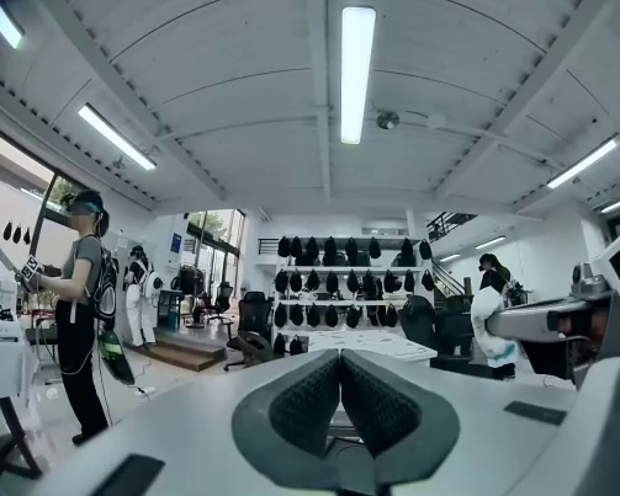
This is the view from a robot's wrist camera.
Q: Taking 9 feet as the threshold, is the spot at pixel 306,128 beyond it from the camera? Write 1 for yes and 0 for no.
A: 0
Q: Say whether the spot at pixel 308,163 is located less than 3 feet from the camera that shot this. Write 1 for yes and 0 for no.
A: 0
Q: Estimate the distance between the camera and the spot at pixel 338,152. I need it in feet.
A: 7.4 feet.
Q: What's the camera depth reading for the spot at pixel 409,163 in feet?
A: 7.4 feet.
